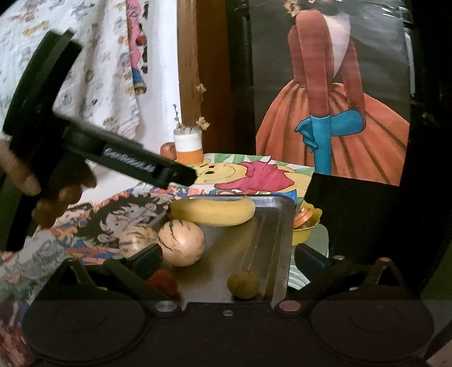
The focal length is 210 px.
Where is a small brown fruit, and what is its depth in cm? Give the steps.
Pixel: (243, 284)
Endpoints: (226, 285), (260, 284)
Span in the image = √((260 − 226)² + (285 − 284)²) = 34 px
Real span ≈ 2.9 cm
Depth = focal length × real span / span in the image = 210 × 2.9 / 34 = 17.9 cm
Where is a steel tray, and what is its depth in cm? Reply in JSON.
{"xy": [278, 225], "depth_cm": 27.5}
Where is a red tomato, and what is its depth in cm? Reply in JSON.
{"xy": [163, 279], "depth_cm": 18.2}
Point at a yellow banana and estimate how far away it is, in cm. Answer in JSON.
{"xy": [212, 210], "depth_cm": 25.7}
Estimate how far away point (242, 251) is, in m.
0.241
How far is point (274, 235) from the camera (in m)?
0.259
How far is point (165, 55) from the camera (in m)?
0.594
